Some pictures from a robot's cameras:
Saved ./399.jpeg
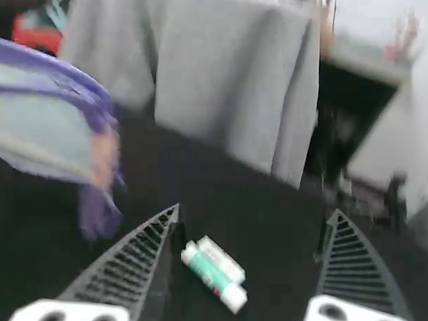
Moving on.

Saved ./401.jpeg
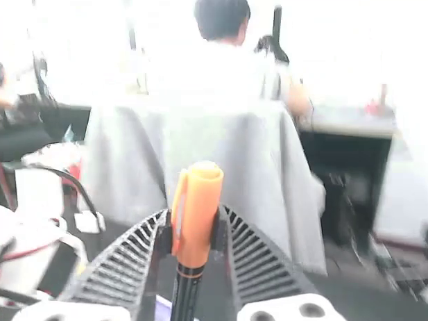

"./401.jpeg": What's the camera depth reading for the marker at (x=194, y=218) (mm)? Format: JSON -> {"answer_mm": 124}
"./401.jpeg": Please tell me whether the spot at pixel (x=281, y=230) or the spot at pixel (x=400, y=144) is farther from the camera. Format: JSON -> {"answer": "spot at pixel (x=400, y=144)"}
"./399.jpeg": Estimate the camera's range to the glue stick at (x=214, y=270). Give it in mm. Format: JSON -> {"answer_mm": 345}
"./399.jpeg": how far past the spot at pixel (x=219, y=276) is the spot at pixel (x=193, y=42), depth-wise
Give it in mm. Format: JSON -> {"answer_mm": 214}
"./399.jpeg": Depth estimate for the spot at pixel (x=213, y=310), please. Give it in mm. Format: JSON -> {"answer_mm": 314}
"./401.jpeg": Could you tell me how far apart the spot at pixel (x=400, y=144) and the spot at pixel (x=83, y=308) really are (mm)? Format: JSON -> {"answer_mm": 1650}
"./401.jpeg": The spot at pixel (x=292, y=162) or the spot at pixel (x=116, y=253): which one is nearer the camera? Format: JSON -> {"answer": "spot at pixel (x=116, y=253)"}
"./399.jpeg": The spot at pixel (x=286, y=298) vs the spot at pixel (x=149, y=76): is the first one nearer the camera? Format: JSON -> {"answer": true}
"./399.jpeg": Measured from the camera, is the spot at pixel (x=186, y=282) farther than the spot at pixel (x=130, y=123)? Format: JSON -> {"answer": false}
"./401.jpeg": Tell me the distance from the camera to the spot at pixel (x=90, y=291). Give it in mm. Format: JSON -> {"answer_mm": 83}
